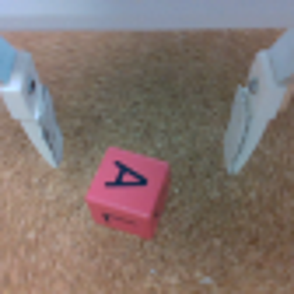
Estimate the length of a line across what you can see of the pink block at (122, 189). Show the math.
Real size ≈ 3.6 cm
Edge pixels: (95, 181), (162, 201)
Size in the image = √((162 − 95)² + (201 − 181)²) = 70 px
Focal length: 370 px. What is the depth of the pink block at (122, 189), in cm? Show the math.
Depth = focal length × real size ÷ size in the image = 370 × 3.6 ÷ 70 = 19.0 cm
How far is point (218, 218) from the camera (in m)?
0.216
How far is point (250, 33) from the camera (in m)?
0.296
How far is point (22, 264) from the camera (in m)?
0.206
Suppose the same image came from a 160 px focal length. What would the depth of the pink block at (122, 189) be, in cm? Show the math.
Depth = focal length × real size ÷ size in the image = 160 × 3.6 ÷ 70 = 8.2 cm
